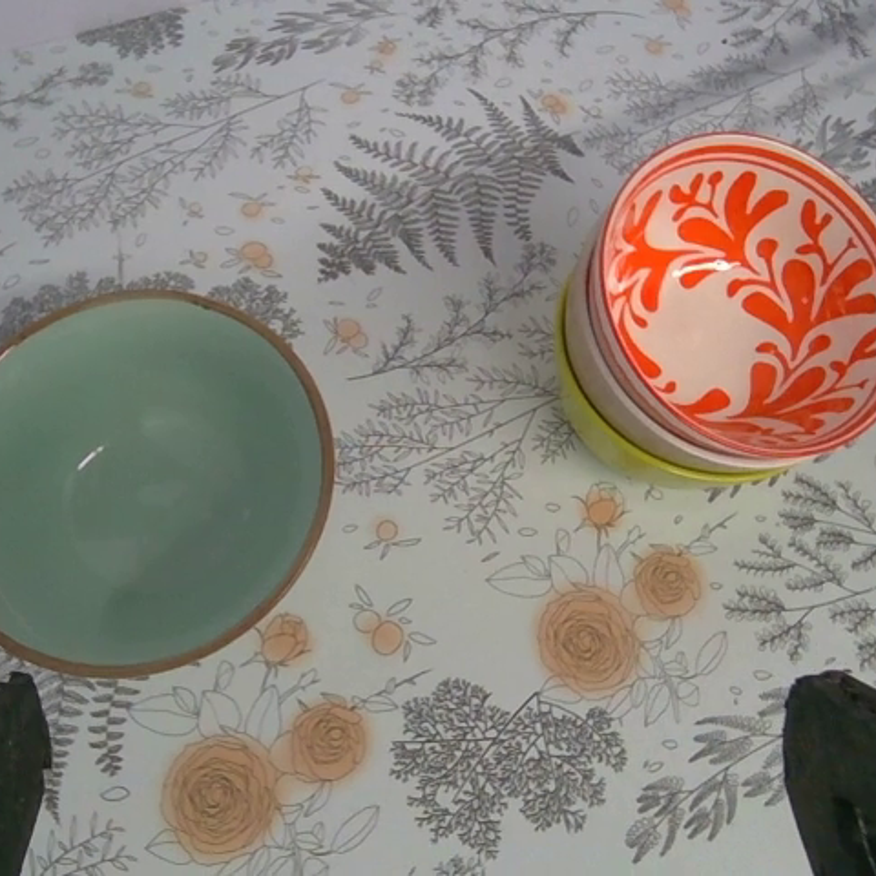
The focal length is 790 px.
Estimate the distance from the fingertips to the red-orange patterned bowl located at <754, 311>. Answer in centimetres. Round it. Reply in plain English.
The red-orange patterned bowl located at <754, 311> is located 27cm from the end effector's fingertips.
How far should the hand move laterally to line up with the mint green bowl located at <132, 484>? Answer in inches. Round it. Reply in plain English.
Measured sideways from the fingers, the position of the mint green bowl located at <132, 484> is 4in left.
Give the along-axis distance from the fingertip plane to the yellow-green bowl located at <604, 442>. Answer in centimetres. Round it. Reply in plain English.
The gripper's remaining advance to be level with the yellow-green bowl located at <604, 442> is 20cm.
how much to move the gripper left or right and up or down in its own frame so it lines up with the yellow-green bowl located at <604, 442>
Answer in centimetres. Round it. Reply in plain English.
To line the gripper up with the yellow-green bowl located at <604, 442> in its own frame, it should move 7cm right and 6cm down.
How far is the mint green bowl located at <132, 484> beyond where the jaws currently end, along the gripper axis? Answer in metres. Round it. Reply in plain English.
Moving straight along its axis, the tool tip reaches the level of the mint green bowl located at <132, 484> after 0.17m.
